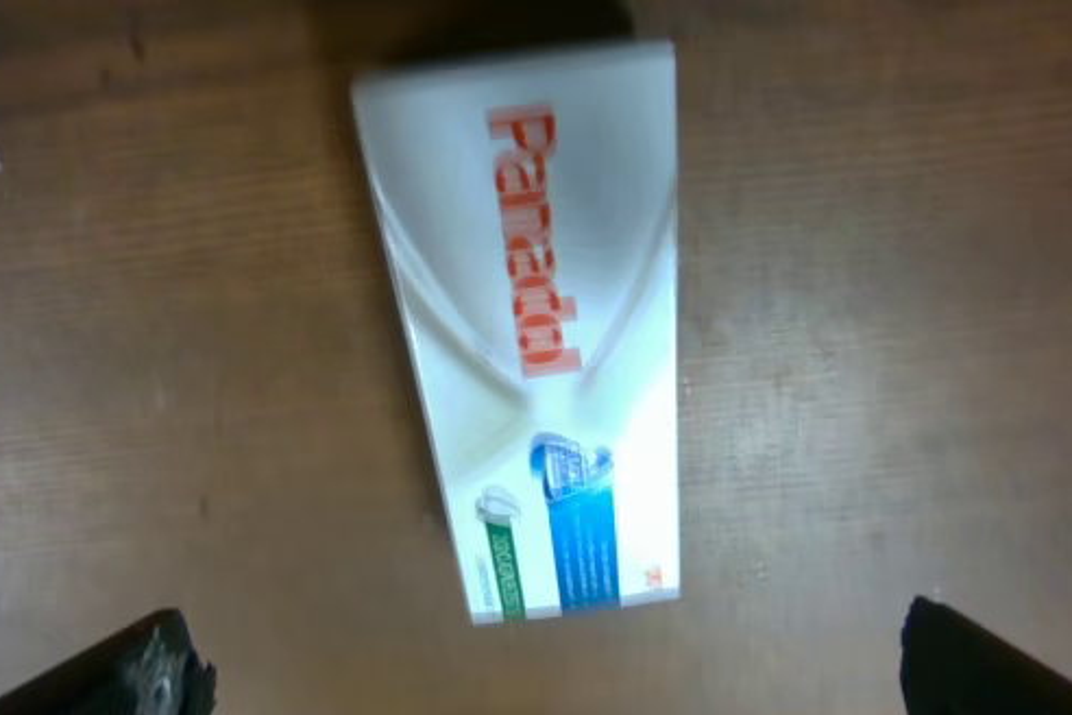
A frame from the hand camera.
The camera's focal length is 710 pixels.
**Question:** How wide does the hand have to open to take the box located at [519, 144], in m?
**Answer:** 0.050 m

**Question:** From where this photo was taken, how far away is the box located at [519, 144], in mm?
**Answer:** 115 mm

